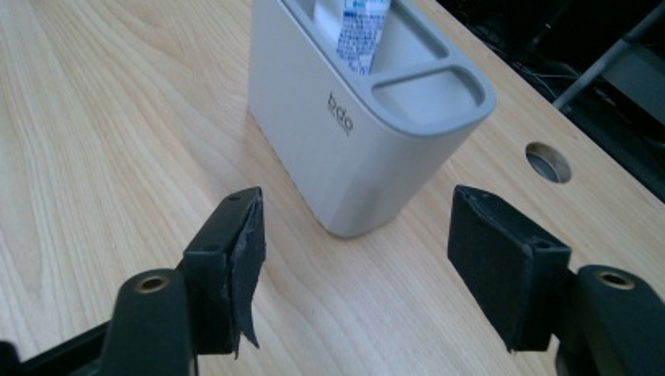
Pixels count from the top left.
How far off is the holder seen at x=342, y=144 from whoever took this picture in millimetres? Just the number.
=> 176
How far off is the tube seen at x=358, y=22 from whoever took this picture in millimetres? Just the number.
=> 188
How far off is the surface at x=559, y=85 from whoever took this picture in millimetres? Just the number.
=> 1663
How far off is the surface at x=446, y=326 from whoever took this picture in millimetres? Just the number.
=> 226
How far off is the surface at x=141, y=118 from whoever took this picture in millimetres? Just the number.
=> 250
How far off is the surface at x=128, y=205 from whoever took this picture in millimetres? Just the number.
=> 214
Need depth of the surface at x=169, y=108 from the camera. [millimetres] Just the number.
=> 260
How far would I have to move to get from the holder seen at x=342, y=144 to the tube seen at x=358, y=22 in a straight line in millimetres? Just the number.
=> 68
